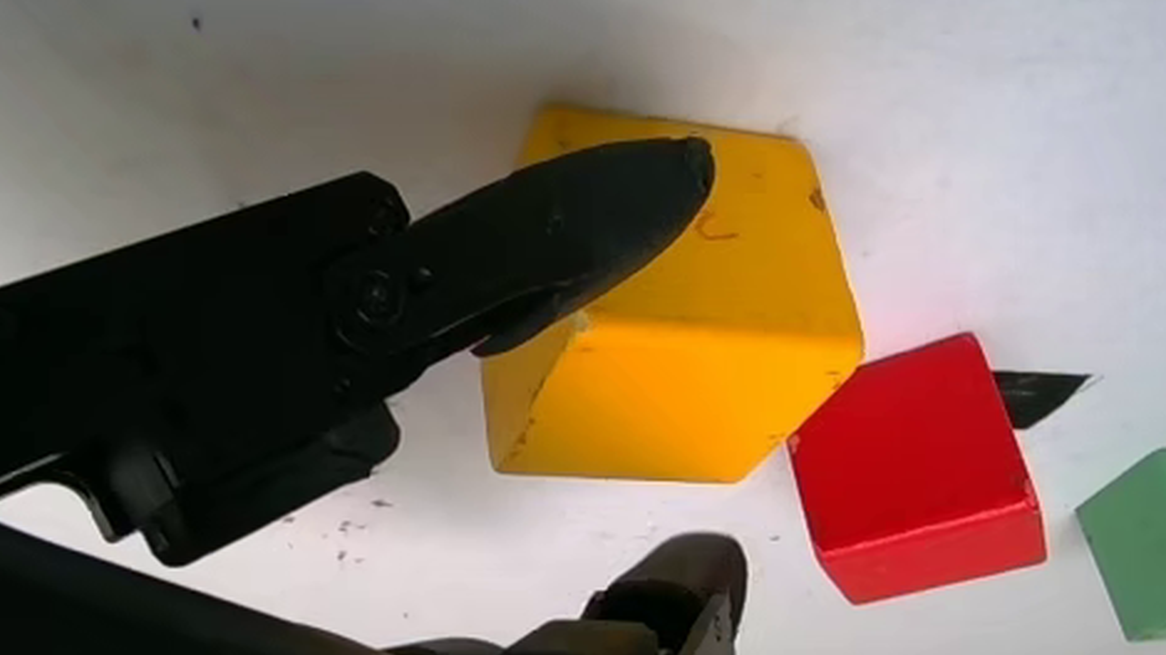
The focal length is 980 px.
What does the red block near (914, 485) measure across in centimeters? 4.7
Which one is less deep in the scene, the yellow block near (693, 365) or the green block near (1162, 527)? yellow block
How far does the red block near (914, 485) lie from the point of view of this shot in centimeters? 22.1
